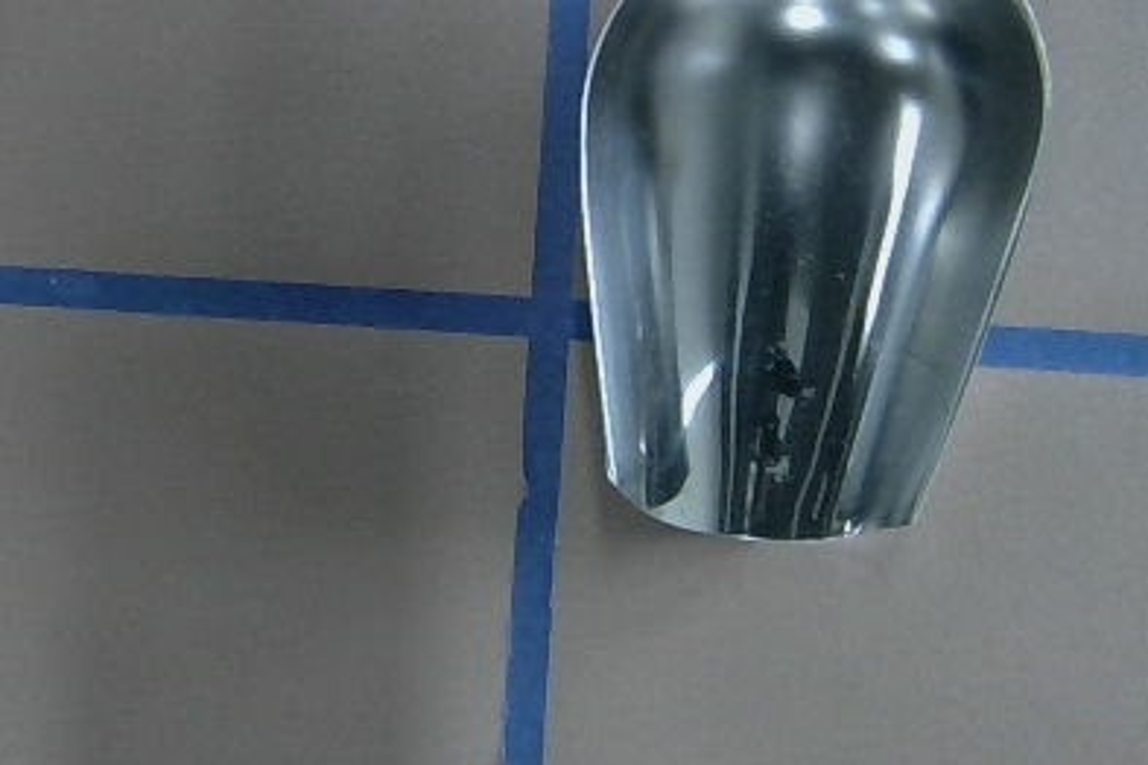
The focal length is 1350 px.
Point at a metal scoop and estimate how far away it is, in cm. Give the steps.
Position in the image: (810, 240)
Edge pixels: (594, 48), (1041, 48)
Size in the image = 1041 − 594 = 447 px
Actual size ≈ 9.6 cm
Distance = focal length × actual size ÷ size in the image = 1350 × 9.6 ÷ 447 = 29.0 cm
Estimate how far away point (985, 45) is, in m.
0.294
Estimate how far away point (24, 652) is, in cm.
34.4
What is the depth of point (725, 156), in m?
0.304
